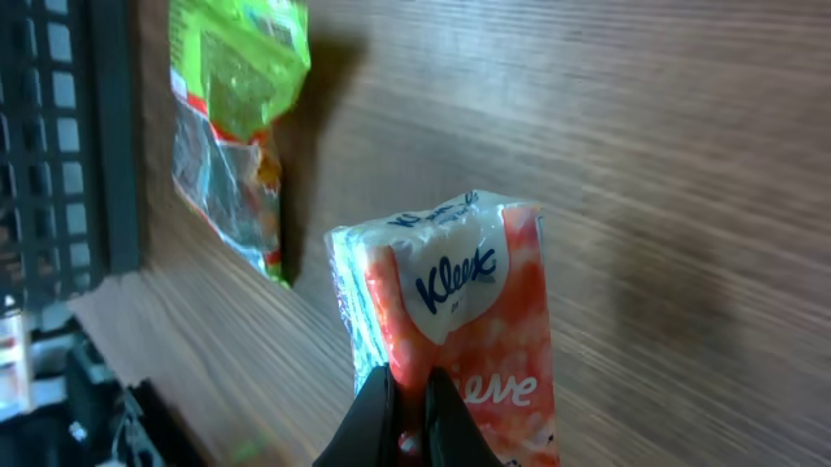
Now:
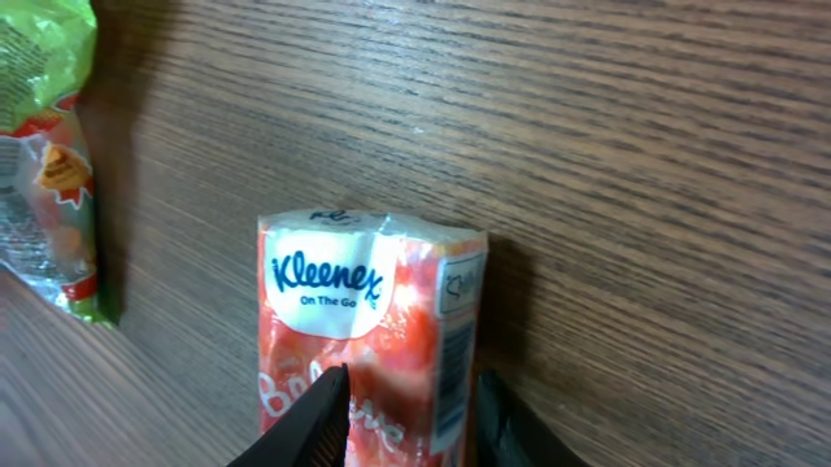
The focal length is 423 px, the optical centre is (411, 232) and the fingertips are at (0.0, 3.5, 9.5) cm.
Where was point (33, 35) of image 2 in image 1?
[269, 75]
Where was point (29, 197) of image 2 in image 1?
[250, 188]
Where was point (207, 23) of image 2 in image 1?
[385, 61]
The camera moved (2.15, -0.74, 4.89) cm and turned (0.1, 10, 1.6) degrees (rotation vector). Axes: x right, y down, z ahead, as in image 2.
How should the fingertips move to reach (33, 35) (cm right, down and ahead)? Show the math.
Same point in image 1: (269, 75)
Lens distortion: small
With the camera's turn undone = (269, 75) rotated by (-0.1, -10, -1.6) degrees = (176, 69)
Shift in x = 176 - 33 = 143 px
Pixels from centre = 176 - 411 = -235 px
Depth = (focal length · move right - pixels from centre · move ahead) / shift = (423 · 2.15 - (-235) · 4.89) / 143 = (909.45 - (-1149.15)) / 143 = 2058.6 / 143 = 14.4 cm
Right of the camera ≈ -13.0 cm
Down from the camera ≈ -6.8 cm
Offset = (right, down, depth) - fingertips = (-13.0, -6.8, 14.4) - (0.0, 3.5, 9.5) = (-13.0, -10.3, 4.9) cm
Between the fingers? no
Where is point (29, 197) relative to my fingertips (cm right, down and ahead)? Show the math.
Same point in image 1: (250, 188)
Lens distortion: small
With the camera's turn undone = (250, 188) rotated by (-0.1, -10, -1.6) degrees = (157, 191)
Shift in x = 157 - 29 = 128 px
Pixels from centre = 157 - 411 = -254 px
Depth = (focal length · move right - pixels from centre · move ahead) / shift = (423 · 2.15 - (-254) · 4.89) / 128 = (909.45 - (-1242.06)) / 128 = 2151.51 / 128 = 16.8 cm
Right of the camera ≈ -15.4 cm
Down from the camera ≈ -1.4 cm
Offset = (right, down, depth) - fingertips = (-15.4, -1.4, 16.8) - (0.0, 3.5, 9.5) = (-15.4, -4.9, 7.3) cm
Between the fingers? no
